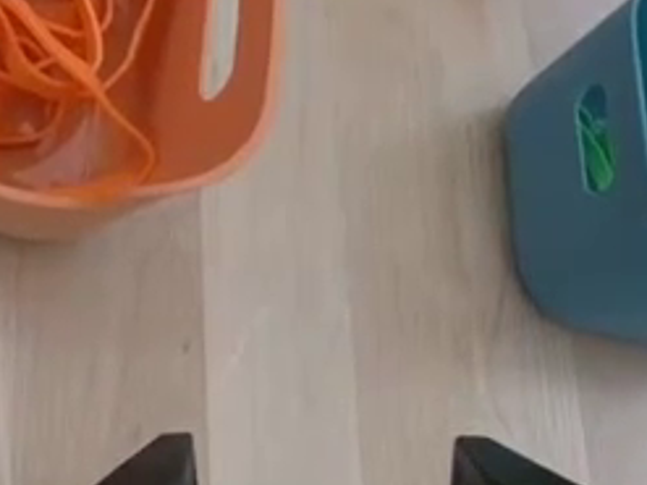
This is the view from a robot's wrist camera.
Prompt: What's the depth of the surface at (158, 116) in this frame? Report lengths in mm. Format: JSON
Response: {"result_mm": 195}

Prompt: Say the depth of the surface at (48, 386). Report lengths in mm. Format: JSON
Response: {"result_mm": 182}

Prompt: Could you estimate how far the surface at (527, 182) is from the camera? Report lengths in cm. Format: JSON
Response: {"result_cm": 28.0}

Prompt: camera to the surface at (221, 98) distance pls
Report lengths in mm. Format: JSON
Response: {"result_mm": 176}

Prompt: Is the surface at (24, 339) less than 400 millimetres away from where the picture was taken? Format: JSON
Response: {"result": true}

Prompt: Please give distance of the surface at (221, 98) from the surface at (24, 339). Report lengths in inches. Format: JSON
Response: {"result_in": 2.7}

